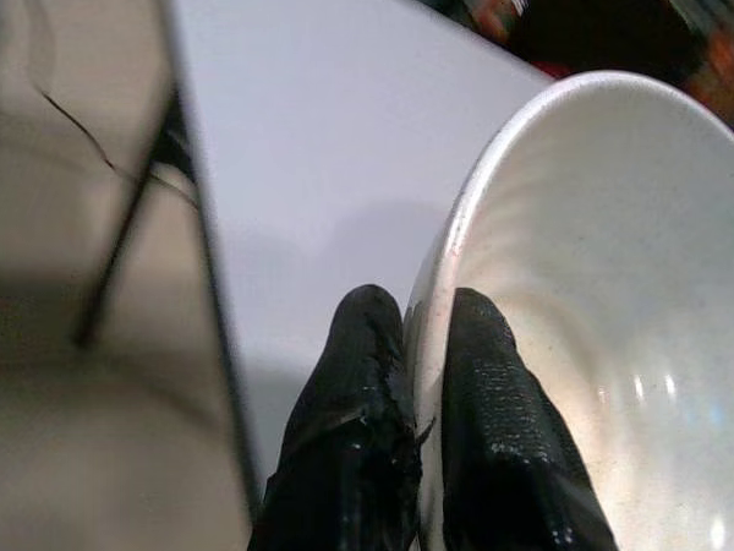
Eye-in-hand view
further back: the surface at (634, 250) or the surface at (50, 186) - the surface at (50, 186)
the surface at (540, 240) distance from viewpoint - 14 cm
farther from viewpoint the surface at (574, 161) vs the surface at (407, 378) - the surface at (574, 161)
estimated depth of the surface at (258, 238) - 22 cm
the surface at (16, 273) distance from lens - 83 cm
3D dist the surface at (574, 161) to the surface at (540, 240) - 3 cm
